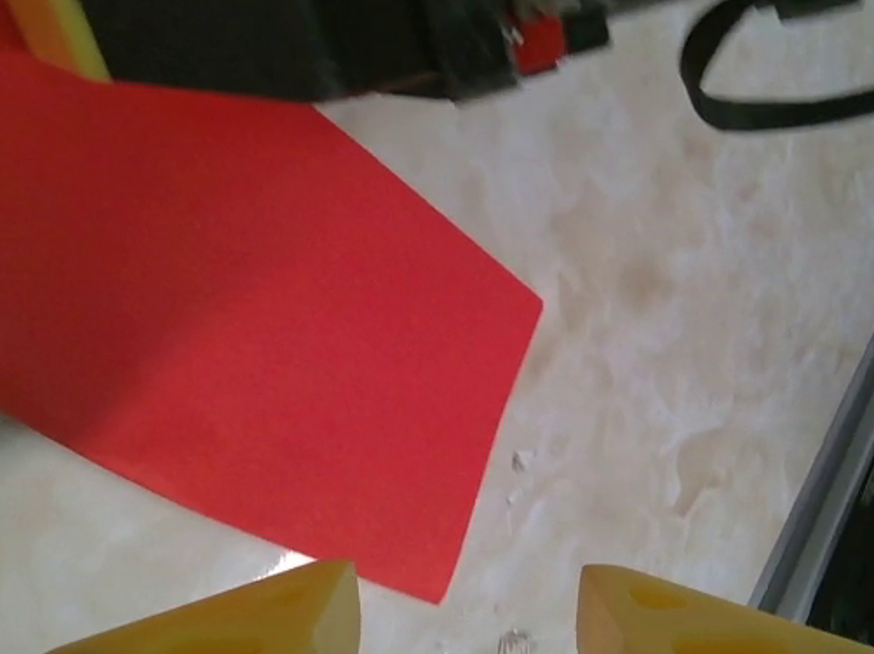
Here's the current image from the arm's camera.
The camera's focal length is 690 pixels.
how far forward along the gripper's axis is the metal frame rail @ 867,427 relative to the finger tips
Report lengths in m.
about 0.257 m
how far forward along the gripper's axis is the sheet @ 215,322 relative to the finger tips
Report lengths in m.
about 0.067 m
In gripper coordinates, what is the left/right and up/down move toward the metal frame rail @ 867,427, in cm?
right: 22.5 cm and down: 13.8 cm
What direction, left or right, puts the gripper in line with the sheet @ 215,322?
left
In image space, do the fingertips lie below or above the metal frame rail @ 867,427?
below
